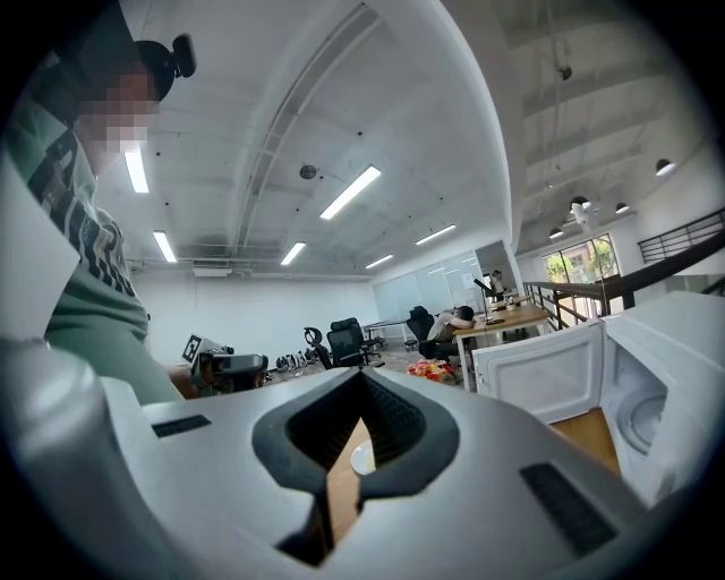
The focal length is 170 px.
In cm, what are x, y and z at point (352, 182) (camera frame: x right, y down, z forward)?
(-14.5, -136.0, 201.8)

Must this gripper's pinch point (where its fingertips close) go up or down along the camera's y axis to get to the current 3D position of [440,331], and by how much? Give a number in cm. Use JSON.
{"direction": "down", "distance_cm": 50.7}

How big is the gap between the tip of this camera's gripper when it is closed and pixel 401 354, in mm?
4318

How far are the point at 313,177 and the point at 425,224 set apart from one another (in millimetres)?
4497

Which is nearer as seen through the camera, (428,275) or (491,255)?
(491,255)

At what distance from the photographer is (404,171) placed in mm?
2955

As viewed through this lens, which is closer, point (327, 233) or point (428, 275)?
point (327, 233)

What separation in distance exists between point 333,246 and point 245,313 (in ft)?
11.23

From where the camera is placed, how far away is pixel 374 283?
700.0cm

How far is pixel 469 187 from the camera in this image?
3.62m

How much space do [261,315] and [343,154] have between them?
452.7cm

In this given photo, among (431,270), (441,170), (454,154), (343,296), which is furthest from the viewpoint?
(343,296)

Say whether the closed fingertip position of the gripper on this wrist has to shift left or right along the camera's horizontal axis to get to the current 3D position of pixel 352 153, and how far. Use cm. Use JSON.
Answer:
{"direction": "left", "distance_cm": 17.3}

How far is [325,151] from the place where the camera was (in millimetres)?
2195

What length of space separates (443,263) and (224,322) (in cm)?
669.7

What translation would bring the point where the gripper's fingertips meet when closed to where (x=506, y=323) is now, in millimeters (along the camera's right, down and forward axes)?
(1416, 298, 1282)

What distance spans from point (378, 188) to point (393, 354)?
12.937 ft

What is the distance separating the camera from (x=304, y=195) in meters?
3.04

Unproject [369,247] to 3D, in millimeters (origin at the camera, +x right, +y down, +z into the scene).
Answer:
(223, -1556, 6495)

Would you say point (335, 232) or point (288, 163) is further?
point (335, 232)

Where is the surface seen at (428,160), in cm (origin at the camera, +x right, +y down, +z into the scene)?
(123.0, -243.0, 271.1)

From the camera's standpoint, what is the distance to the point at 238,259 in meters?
3.70

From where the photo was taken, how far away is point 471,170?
2999 mm

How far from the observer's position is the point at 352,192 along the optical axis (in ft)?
7.15

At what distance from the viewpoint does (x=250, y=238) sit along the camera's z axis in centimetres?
389.6

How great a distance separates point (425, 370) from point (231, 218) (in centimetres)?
380.3

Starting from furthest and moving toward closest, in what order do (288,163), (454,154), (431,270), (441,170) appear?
(431,270), (441,170), (454,154), (288,163)
